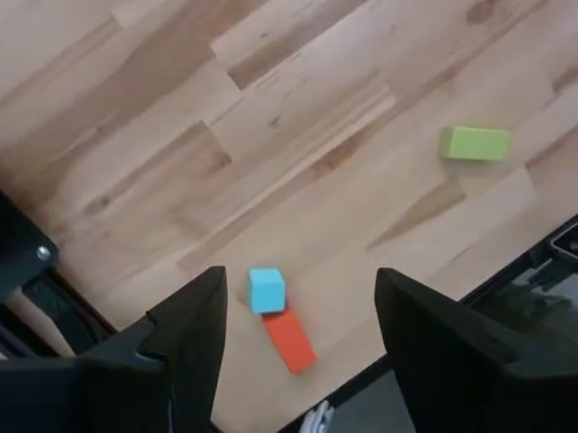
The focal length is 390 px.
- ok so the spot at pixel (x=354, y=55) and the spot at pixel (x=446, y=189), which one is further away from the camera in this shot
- the spot at pixel (x=446, y=189)
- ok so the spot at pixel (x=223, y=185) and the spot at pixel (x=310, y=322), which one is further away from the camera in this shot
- the spot at pixel (x=310, y=322)
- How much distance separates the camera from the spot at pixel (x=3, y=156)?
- 29.8 cm
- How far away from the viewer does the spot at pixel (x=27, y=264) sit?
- 30.0 cm
